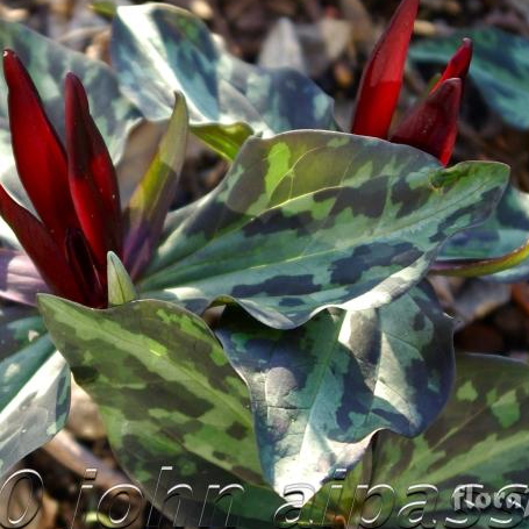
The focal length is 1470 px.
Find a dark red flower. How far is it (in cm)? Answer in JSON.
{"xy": [61, 190], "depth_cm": 38.0}
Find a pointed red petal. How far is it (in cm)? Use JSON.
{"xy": [91, 178], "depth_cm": 37.2}
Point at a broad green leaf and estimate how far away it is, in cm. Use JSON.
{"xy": [319, 224], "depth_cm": 36.5}
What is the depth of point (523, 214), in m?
0.43
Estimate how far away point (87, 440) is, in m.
0.44
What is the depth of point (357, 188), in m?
0.36
